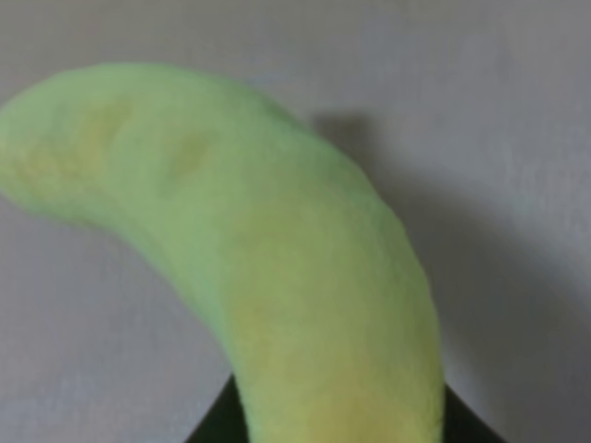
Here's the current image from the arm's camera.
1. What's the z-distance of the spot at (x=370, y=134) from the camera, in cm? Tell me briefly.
Depth: 24.9cm.
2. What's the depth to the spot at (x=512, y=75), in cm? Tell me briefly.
Maybe 24.8cm.
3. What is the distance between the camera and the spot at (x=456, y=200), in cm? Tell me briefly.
Close to 23.7cm.
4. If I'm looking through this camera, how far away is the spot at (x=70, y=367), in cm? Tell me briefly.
23.7cm or so.
